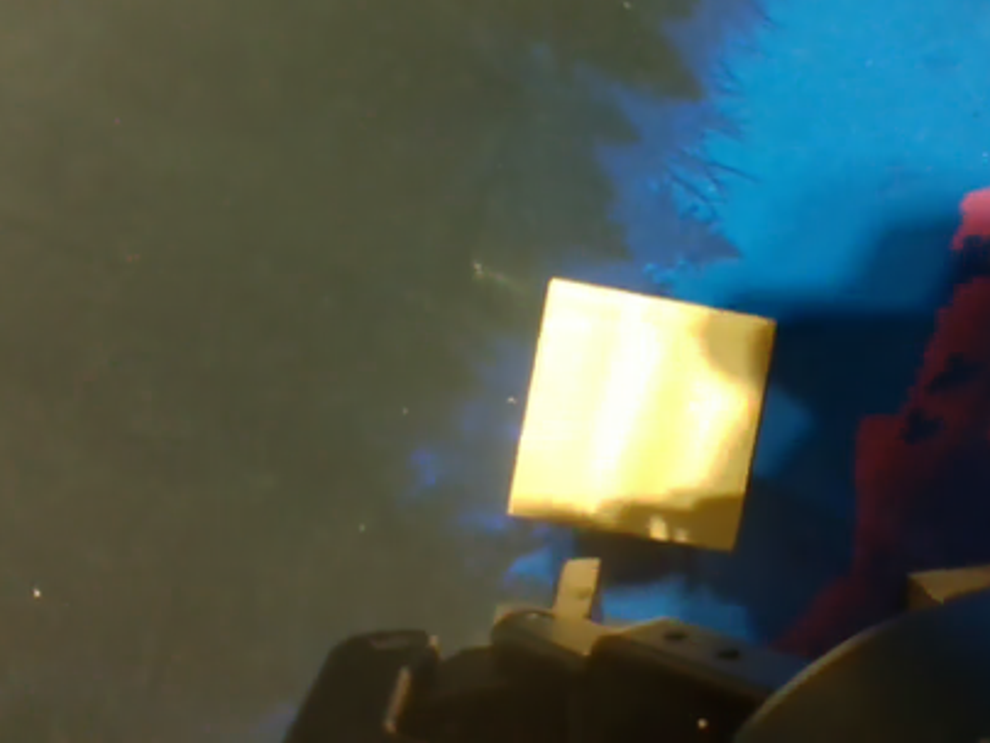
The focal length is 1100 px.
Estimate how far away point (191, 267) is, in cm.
32.4
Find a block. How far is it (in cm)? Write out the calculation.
Location: (649, 365)
Edges: (621, 531), (663, 300)
Apparent span = sqrt((663 - 621)^2 + (531 - 300)^2) = 235 px
Actual span: about 5.9 cm
Depth = focal length * actual span / apparent span = 1100 * 5.9 / 235 = 27.6 cm
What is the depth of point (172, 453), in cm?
32.4
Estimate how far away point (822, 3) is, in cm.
33.8
